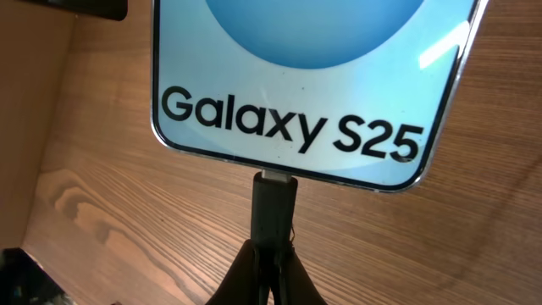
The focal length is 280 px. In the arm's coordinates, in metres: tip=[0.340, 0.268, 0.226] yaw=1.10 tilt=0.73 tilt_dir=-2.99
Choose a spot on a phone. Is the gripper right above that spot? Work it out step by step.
Phone: at (303, 85)
Where the gripper would land: (367, 211)
Gap right in the picture ≈ 0.026 m, ignoring height (the point only appears left of the landing spot because of the viewpoint)
Gap up in the picture ≈ 0.044 m
Picture right, in the arm's axes = (cos(yaw), sin(yaw)) = (cos(1.10), sin(1.10)) = (0.454, 0.891)
Picture up, in the arm's axes = (-sin(yaw), cos(yaw)) = (-0.891, 0.454)
Move = gap right · picture right + gap up · picture up = 0.026 · (0.454, 0.891) + 0.044 · (-0.891, 0.454) = (-0.027, 0.043) m
Goal = tip + move = (0.340, 0.268) + (-0.027, 0.043) = (0.313, 0.311) m
Length of the move = √((-0.027)² + 0.043²) = 0.051 m
Lined up (within 0.02 m)? 0.051 ≥ 0.02, so no
